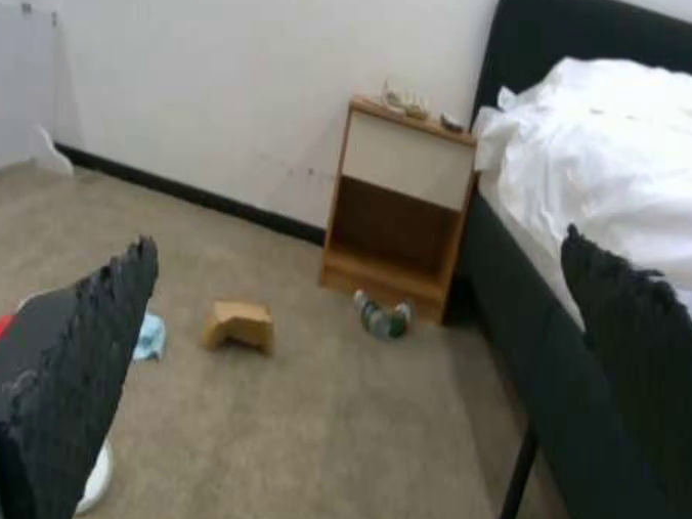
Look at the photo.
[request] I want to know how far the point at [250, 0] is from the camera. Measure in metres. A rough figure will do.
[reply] 1.7
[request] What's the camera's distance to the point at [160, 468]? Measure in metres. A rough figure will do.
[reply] 0.8
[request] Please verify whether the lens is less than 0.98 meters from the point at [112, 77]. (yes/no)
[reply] no
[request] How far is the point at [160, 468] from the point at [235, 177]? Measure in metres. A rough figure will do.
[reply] 1.1
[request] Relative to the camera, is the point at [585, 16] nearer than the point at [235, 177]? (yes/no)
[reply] yes
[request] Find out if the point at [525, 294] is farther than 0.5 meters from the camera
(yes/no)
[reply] yes
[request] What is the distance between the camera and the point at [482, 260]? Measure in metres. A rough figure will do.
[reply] 1.3
